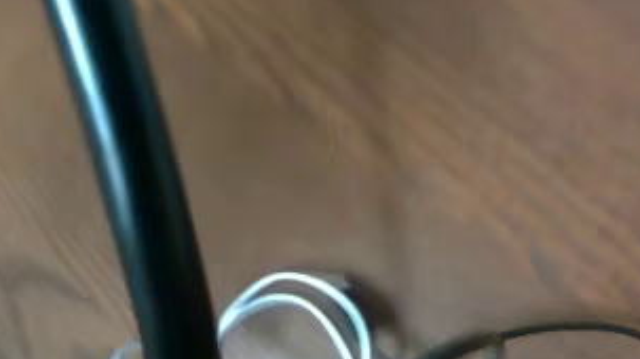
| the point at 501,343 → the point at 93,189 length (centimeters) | 27.6 |
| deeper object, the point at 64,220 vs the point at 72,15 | point at 64,220 |
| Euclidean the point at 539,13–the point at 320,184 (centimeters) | 15.1 |
